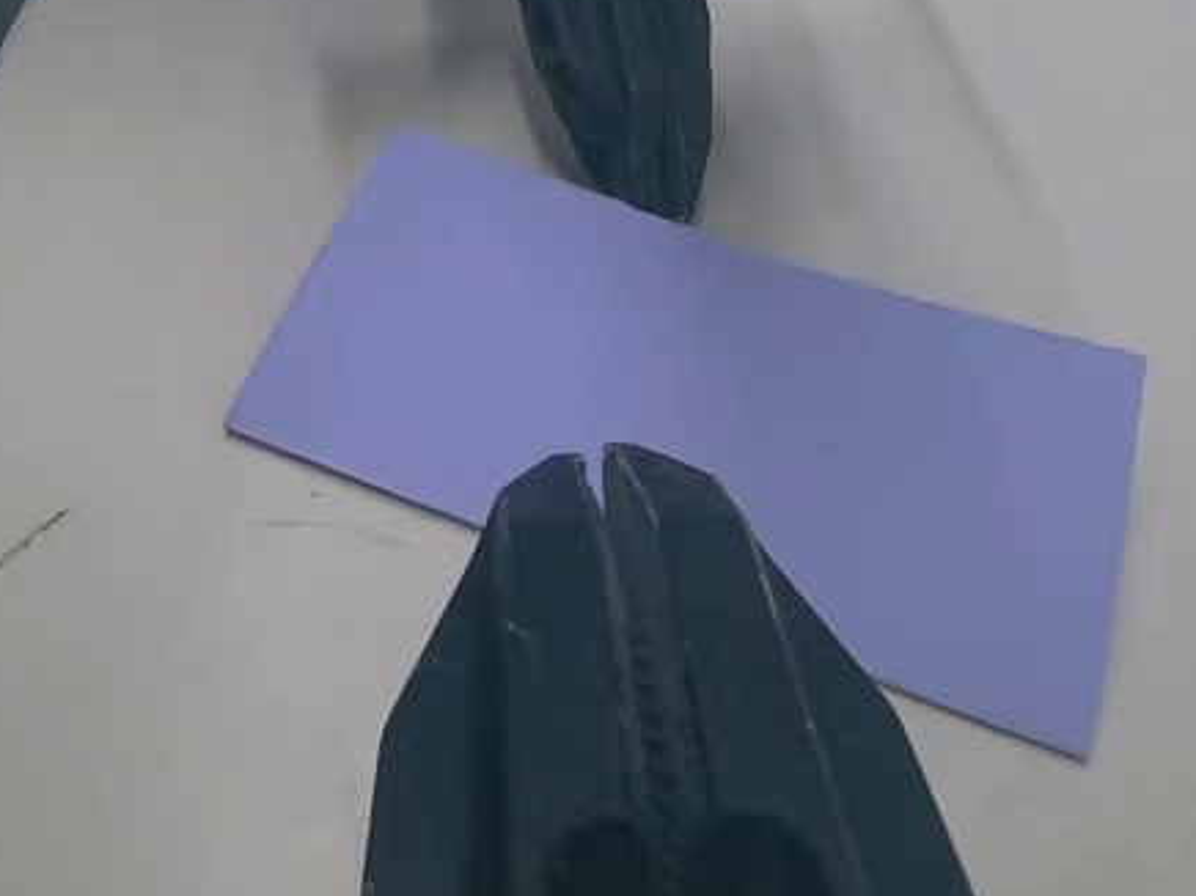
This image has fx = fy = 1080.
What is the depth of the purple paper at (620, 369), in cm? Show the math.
Physical span ≈ 14.6 cm
Edge pixels: (322, 255), (1120, 562)
Span in the image = √((1120 − 322)² + (562 − 255)²) = 855 px
Distance from the camera = focal length × physical span / span in the image = 1080 × 14.6 / 855 = 18.4 cm
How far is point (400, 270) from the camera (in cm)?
19.8
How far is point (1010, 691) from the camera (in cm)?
16.0
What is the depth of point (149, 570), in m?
0.168
